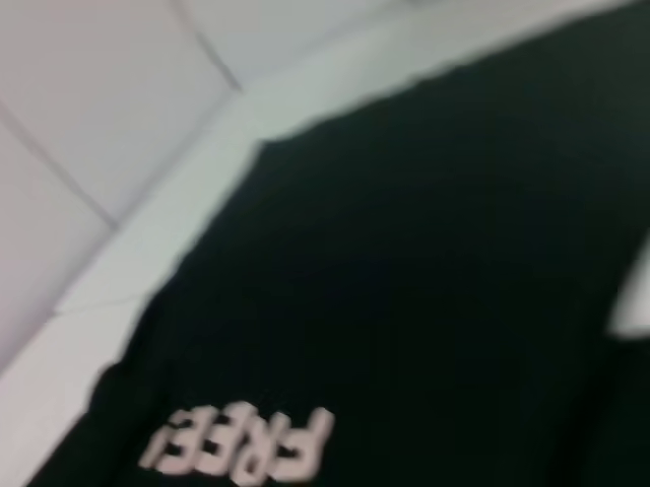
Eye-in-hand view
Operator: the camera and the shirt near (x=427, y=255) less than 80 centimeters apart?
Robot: Yes
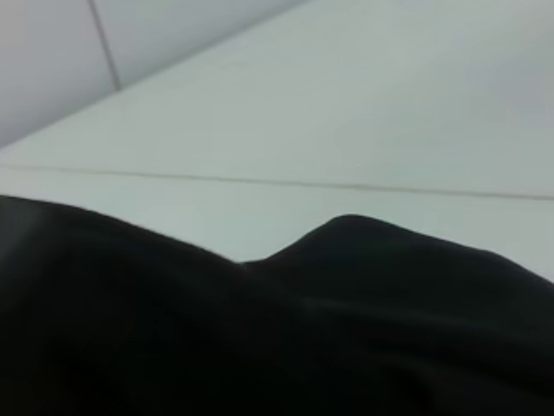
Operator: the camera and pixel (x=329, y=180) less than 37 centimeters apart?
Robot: No
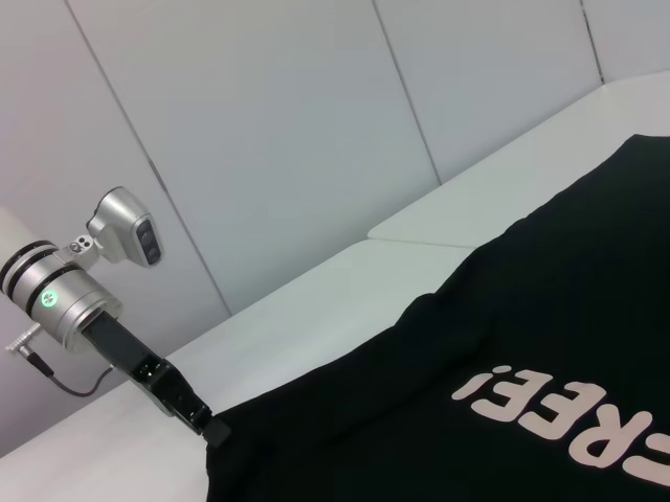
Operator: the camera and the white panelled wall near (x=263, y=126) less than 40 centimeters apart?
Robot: No
